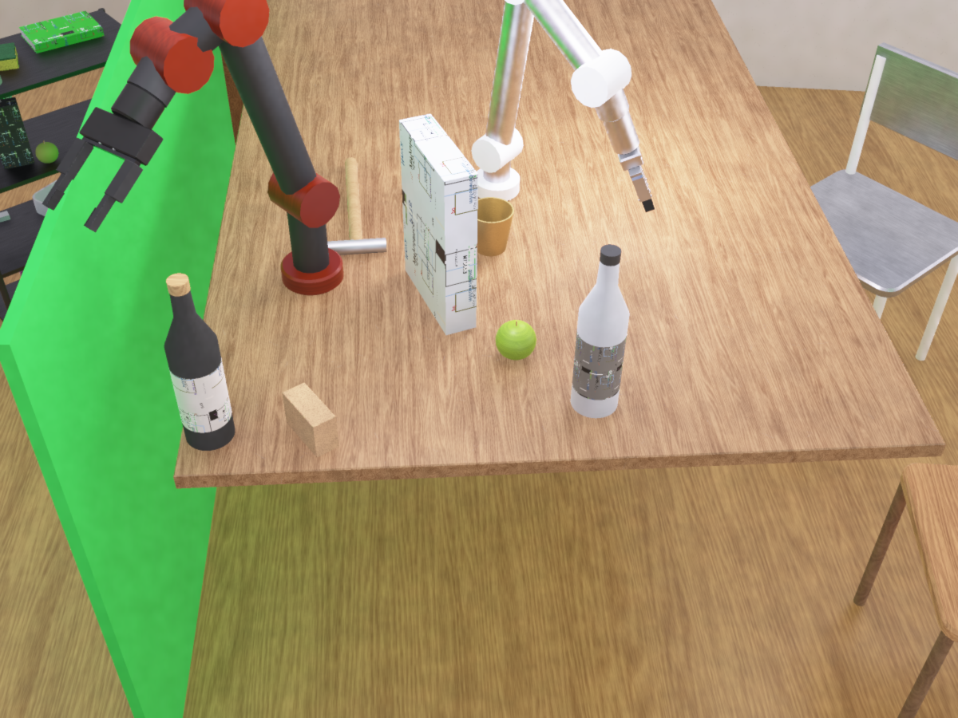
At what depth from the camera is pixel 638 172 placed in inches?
74.97

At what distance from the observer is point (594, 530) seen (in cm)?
277.5

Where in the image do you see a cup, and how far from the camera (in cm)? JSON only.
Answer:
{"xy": [493, 225], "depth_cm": 200.4}

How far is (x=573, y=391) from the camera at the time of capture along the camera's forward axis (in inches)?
68.64

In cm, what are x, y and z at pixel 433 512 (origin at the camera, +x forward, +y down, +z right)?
(281.4, 39.3, -11.7)

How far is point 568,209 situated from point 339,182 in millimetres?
470

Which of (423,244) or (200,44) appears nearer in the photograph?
(200,44)

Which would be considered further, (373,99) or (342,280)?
(373,99)

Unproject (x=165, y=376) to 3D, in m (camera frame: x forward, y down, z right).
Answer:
(2.333, 0.038, -0.664)

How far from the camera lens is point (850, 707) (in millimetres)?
2414

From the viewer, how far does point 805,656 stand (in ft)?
8.23

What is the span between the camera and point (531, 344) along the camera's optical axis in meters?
1.82

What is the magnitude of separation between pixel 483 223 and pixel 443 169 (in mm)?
305

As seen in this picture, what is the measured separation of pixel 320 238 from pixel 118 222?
15.28 inches

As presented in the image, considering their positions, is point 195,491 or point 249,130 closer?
point 249,130

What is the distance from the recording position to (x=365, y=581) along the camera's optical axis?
2650 mm

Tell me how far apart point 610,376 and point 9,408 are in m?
2.06

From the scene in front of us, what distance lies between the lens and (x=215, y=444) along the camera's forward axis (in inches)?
66.16
